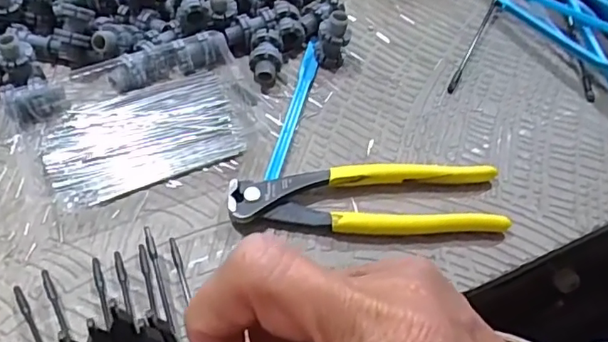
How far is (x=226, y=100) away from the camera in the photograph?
39.1 centimetres

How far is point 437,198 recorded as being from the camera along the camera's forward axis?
34.6cm

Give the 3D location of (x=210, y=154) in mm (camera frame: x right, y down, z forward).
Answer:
(-62, -11, 366)

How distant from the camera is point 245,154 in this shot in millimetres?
367

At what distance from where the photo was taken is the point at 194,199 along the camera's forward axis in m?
0.347

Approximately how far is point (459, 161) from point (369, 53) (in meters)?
0.112

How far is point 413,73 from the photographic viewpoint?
16.01 inches

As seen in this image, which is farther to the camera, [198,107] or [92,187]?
[198,107]

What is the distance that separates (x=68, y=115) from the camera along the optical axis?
376 mm

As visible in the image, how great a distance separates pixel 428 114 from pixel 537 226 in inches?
4.13

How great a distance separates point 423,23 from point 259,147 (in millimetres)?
171

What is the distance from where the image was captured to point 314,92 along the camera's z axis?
0.397 meters

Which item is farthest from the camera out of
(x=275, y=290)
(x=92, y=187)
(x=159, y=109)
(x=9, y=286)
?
(x=159, y=109)

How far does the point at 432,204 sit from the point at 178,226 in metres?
0.156

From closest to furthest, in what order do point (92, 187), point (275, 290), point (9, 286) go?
point (275, 290), point (9, 286), point (92, 187)

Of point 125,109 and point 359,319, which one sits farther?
point 125,109

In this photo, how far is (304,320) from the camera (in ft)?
0.445

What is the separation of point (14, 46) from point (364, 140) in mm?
243

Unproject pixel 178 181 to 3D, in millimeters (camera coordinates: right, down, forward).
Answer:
(-80, 7, 354)

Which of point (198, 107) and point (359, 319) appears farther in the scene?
point (198, 107)

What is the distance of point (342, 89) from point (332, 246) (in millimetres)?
125

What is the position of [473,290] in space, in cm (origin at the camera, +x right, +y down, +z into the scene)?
(9.7, 6.8, 31.7)

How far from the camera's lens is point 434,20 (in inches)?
17.26
